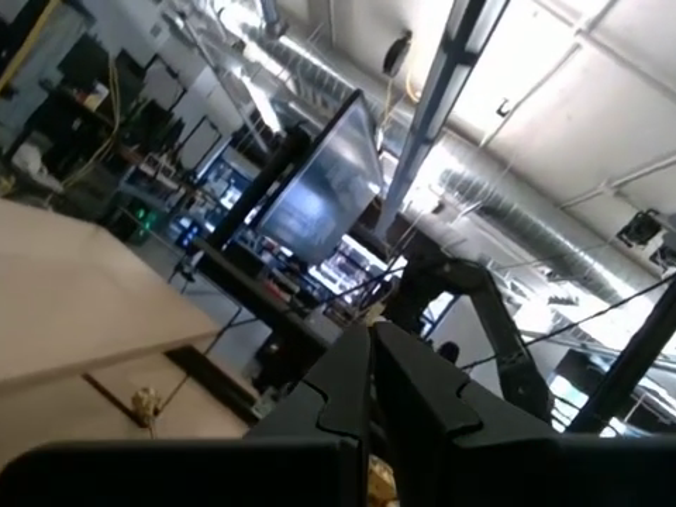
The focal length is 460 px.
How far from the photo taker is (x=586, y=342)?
14.079ft

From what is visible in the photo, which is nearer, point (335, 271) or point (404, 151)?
point (404, 151)

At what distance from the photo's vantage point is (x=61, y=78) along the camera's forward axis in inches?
163.94

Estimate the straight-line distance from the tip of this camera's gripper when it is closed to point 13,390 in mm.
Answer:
192

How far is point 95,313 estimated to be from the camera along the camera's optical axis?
1.059ft

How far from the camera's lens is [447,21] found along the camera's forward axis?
2168 mm

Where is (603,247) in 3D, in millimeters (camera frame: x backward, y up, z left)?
(-3675, 50, -2114)

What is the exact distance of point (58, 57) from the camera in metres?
4.193

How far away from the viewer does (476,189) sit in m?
3.818

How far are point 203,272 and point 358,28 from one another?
301.4 cm

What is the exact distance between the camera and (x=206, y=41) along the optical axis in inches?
183.29

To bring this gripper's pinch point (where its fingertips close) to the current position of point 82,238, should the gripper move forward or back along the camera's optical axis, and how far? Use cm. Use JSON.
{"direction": "forward", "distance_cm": 34.5}

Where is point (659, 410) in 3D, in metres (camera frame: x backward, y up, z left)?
(-4.219, -1.445, -2.956)

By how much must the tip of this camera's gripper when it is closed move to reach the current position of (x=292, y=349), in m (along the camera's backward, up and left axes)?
(-0.967, -0.209, 0.116)

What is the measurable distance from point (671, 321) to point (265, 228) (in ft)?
2.789

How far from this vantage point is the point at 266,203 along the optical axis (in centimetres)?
112.9

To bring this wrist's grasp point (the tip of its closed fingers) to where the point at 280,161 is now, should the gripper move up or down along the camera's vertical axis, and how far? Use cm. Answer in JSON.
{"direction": "up", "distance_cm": 25.4}

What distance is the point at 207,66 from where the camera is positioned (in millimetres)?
4696

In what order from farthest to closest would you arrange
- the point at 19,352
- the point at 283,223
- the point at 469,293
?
the point at 283,223, the point at 469,293, the point at 19,352

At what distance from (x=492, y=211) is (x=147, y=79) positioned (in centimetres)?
356.7

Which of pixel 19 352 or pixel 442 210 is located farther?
pixel 442 210

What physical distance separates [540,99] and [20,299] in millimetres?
3198

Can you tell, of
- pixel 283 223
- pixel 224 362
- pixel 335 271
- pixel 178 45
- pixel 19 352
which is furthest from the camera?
pixel 178 45

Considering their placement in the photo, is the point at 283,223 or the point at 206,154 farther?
the point at 206,154

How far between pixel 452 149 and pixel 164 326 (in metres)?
3.588

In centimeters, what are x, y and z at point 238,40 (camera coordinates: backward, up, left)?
(-430.3, 202.4, 94.5)

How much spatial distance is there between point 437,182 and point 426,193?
442mm
